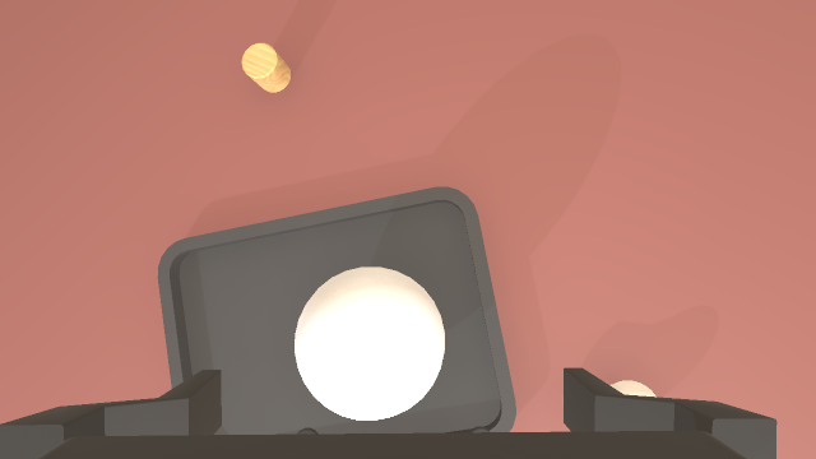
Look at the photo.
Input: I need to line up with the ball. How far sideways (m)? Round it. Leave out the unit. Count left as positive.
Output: 0.01
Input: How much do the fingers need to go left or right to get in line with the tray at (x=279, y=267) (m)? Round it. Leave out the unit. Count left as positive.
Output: 0.06
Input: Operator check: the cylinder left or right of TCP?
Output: left
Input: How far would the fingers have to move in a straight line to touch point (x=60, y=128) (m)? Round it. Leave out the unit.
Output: 0.27
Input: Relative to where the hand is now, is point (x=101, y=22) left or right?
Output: left
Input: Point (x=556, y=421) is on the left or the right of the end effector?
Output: right
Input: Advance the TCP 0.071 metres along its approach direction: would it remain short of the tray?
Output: Yes
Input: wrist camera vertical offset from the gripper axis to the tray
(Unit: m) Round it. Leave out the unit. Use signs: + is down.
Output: -0.03
